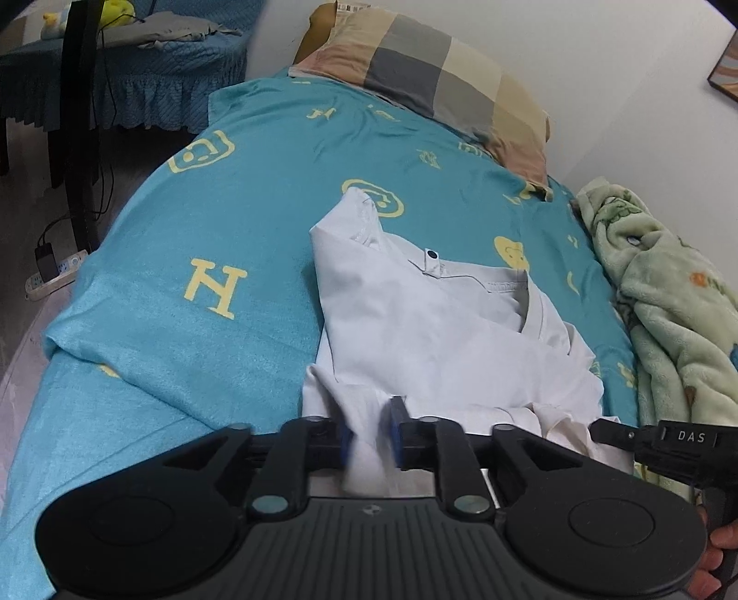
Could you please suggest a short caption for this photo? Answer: Gripper over white garment on bed
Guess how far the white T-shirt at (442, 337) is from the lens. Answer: Around 0.225 m.
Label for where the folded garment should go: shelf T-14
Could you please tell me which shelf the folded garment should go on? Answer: T-14
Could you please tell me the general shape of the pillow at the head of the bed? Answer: Roughly rectangular
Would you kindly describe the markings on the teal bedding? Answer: It is printed with yellow designs, including a letter H and simple outlined faces.
